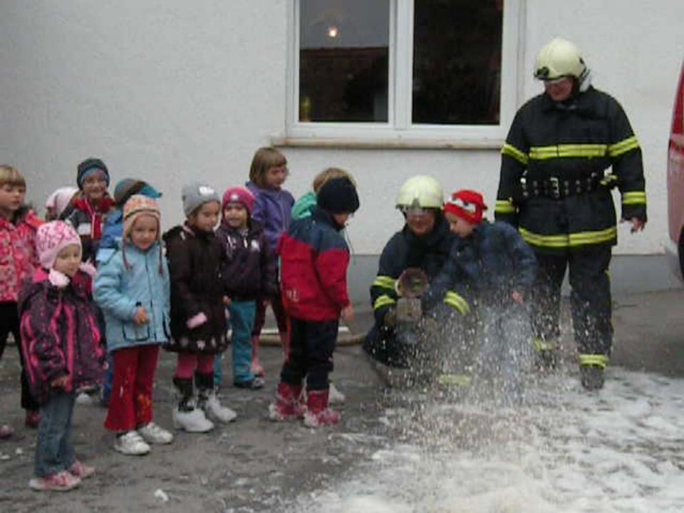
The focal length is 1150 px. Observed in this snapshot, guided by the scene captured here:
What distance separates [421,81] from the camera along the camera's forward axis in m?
10.0

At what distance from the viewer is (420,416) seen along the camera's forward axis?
20.7ft

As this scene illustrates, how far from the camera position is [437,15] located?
10000 millimetres

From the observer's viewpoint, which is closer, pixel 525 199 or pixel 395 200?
pixel 525 199

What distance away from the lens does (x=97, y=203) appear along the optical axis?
6.65 m

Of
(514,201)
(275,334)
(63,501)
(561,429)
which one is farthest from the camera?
(275,334)

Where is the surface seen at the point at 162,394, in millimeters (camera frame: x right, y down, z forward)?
(-1064, 818, 6848)

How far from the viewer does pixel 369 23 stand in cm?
998

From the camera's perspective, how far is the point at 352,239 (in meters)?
9.71

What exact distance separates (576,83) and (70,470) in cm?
368

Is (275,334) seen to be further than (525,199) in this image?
Yes

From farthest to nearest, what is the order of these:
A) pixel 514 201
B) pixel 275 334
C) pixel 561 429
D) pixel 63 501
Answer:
pixel 275 334 > pixel 514 201 > pixel 561 429 > pixel 63 501

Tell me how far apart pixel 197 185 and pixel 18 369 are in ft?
7.54

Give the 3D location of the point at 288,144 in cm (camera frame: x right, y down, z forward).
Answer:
(-44, -93, 952)

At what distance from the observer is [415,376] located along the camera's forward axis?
704 centimetres

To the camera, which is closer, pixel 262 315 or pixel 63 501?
pixel 63 501

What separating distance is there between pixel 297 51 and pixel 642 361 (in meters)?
4.01

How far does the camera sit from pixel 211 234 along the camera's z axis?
6129mm

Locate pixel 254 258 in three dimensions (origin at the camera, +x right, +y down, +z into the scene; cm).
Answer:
(-51, 1, 675)

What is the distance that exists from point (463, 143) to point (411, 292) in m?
3.22

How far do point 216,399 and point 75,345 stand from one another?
1.35m

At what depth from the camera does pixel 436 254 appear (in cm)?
689

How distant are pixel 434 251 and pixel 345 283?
3.31 ft
